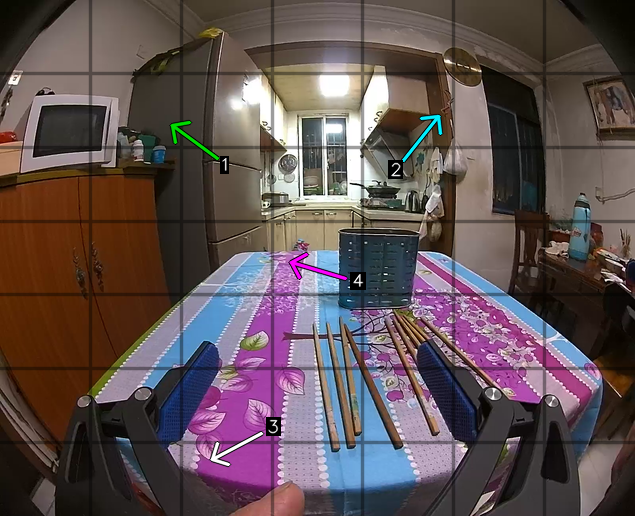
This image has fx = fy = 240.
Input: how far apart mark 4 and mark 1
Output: 87.8 centimetres
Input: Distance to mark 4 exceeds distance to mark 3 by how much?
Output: 59.0 centimetres
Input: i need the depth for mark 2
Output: 140.2 centimetres
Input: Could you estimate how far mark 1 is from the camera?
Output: 83.5 centimetres
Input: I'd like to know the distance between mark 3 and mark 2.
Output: 208.0 centimetres
